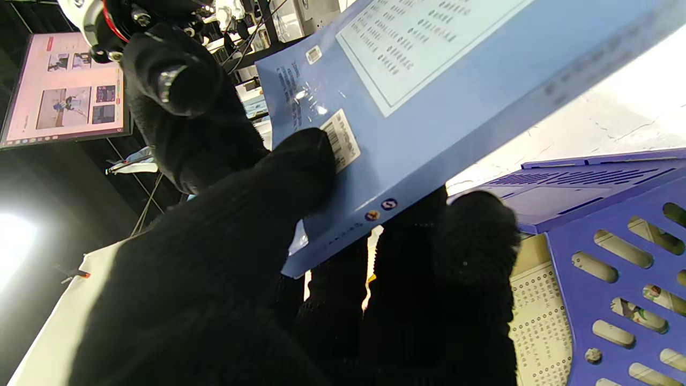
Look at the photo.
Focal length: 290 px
spatial distance the spot at (499, 332) to the white barcode label at (341, 140): 85mm
farther of the spot at (647, 79) and the spot at (205, 142): the spot at (647, 79)
distance the spot at (401, 54) to the spot at (213, 122): 113mm
range to the white barcode label at (341, 140): 117mm
the spot at (213, 122) distance from lens: 171mm
the spot at (147, 205) distance from viewpoint: 4207mm
